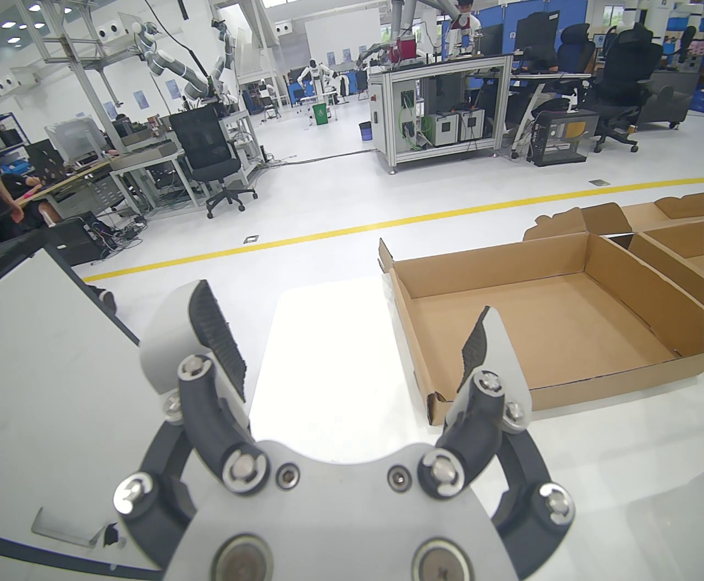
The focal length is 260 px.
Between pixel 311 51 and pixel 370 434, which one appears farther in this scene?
pixel 311 51

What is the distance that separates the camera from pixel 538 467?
6.8 cm

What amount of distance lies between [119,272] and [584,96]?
5.27 meters

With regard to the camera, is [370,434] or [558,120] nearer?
[370,434]

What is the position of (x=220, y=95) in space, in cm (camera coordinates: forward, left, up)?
(329.3, 159.6, 258.1)

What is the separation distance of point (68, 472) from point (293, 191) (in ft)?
10.26

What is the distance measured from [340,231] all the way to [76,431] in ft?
6.56

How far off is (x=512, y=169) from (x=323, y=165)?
7.564 ft

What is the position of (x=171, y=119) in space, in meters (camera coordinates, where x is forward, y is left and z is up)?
(2.588, 1.767, 1.797)

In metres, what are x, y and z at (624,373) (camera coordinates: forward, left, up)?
(0.227, -0.265, -0.075)

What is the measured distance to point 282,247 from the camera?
2.13 m

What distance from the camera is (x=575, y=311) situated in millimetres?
355

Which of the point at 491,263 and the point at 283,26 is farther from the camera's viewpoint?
the point at 283,26

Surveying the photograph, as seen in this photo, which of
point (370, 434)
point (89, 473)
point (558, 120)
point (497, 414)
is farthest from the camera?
point (558, 120)

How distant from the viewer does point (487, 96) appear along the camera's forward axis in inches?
113.79

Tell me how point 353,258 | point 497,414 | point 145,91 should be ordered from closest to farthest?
point 497,414 → point 353,258 → point 145,91

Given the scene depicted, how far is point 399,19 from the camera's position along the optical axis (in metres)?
2.49

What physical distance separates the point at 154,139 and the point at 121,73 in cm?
134.6

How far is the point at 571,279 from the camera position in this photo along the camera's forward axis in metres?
0.40

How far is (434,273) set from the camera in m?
0.42

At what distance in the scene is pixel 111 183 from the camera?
10.521ft

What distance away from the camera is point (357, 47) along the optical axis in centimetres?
495.2

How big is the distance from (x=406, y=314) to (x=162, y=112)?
5017 mm
